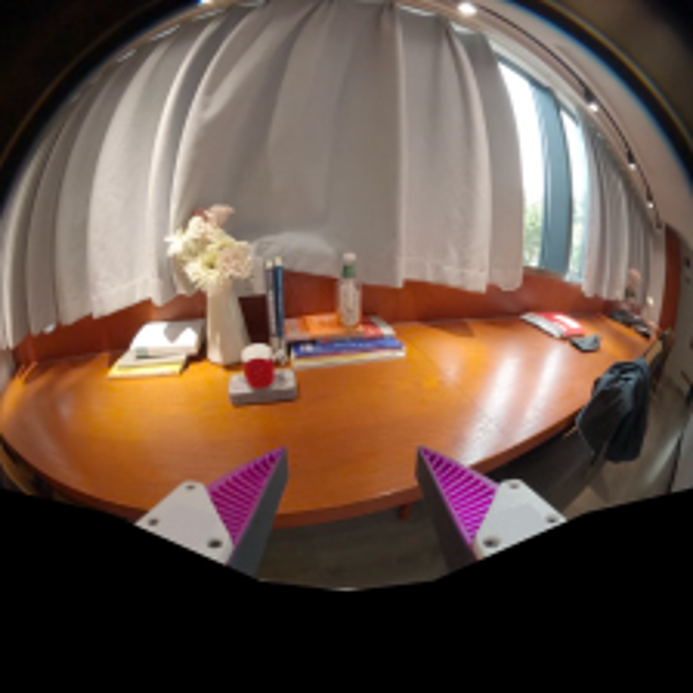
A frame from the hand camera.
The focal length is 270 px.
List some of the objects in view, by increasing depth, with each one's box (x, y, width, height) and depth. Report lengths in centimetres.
1. red round object: [244, 359, 31, 31]; 49.1 cm
2. white flower: [164, 204, 90, 90]; 51.2 cm
3. grey box: [229, 368, 68, 37]; 52.2 cm
4. book: [108, 362, 78, 15]; 58.9 cm
5. book: [114, 350, 75, 18]; 59.5 cm
6. white vase: [207, 282, 44, 83]; 63.3 cm
7. book: [130, 319, 74, 37]; 65.7 cm
8. book: [291, 337, 111, 22]; 67.5 cm
9. clear bottle: [337, 254, 25, 74]; 68.0 cm
10. book: [285, 312, 111, 31]; 74.4 cm
11. book: [520, 312, 65, 28]; 88.4 cm

